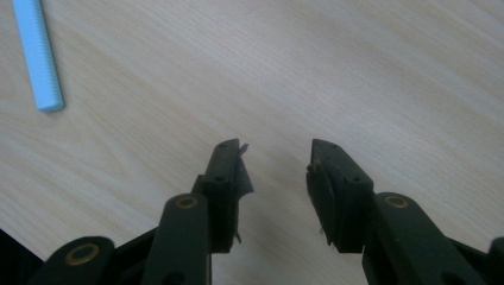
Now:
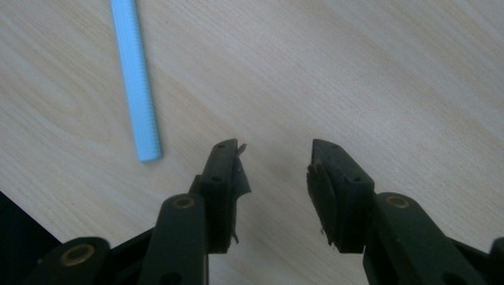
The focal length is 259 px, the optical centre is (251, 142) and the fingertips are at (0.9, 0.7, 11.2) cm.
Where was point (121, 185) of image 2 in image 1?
[28, 139]
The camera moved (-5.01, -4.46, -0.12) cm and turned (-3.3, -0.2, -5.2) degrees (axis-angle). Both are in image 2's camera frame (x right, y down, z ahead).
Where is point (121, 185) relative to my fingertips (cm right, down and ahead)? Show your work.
In image 1: (28, 139)
Lens distortion: small
With the camera's turn undone = (28, 139) rotated by (3.3, 0.2, 5.2) degrees = (30, 104)
Shift in x = 30 - 121 = -91 px
Pixels from centre = 30 - 251 = -221 px
Depth = (focal length * move right - pixels from centre * move ahead) / shift = (259 * (-5.01) - (-221) * (-0.12)) / (-91) = (-1297.59 - 26.52) / (-91) = -1324.11 / (-91) = 14.6 cm
Right of the camera = (x - centre x) * depth / focal length = (121 - 251) * 14.6 / 259 = -7.3 cm
Down from the camera = (y - centre y) * depth / focal length = (185 - 142) * 14.6 / 259 = 2.4 cm
From the fingertips = (right, down, depth) - fingertips = (-7.3, 2.4, 14.6) - (0.9, 0.7, 11.2) = (-8.2, 1.7, 3.4) cm
Is that point where the fingertips would close? no
